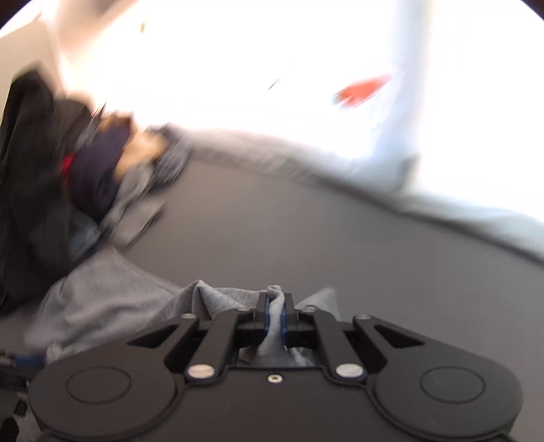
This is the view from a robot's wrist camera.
Question: Using depth, how far is the spot at (395, 343) from the spot at (363, 216)?
(A) 0.657 meters
(B) 0.437 meters
(C) 0.193 meters
(D) 0.291 meters
Answer: (D)

Question: does the spot at (283, 80) sit further than 0.4 meters away from the lens
(A) Yes
(B) No
Answer: (B)

Question: How far does the camera sit from the spot at (75, 202)?
(A) 0.073 meters
(B) 0.117 meters
(C) 0.297 meters
(D) 0.186 meters
Answer: (C)

